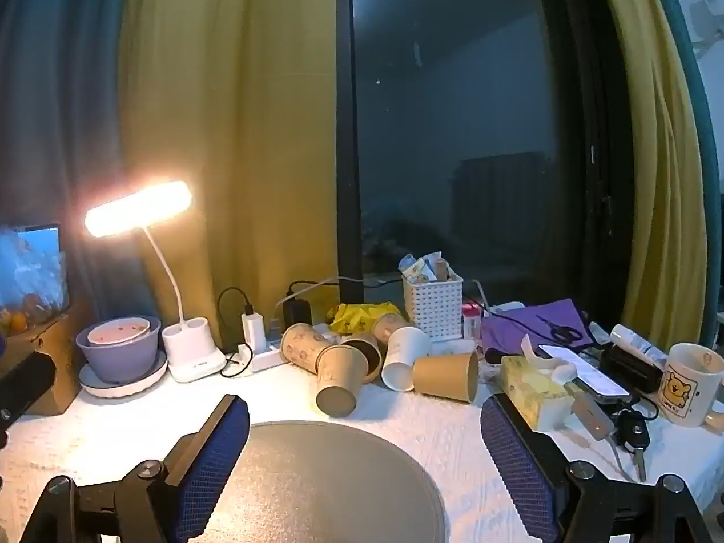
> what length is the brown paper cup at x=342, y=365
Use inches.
Looks like 3.9 inches.
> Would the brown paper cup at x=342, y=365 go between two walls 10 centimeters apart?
yes
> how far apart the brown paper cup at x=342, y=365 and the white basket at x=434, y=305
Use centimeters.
Around 24.2 centimeters, point to point.
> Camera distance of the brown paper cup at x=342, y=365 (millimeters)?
Around 452 millimeters.
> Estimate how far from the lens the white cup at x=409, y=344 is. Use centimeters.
It's roughly 50.3 centimeters from the lens.
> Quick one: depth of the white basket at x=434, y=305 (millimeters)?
Close to 623 millimeters.
